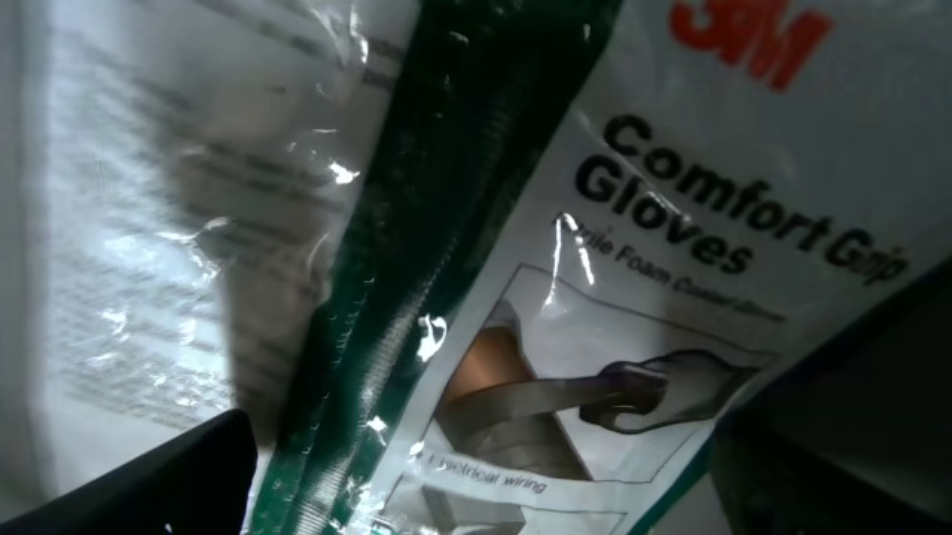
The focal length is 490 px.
- planar TCP move to the glove pack at (653, 254): Right by 1.2 inches; up by 1.5 inches
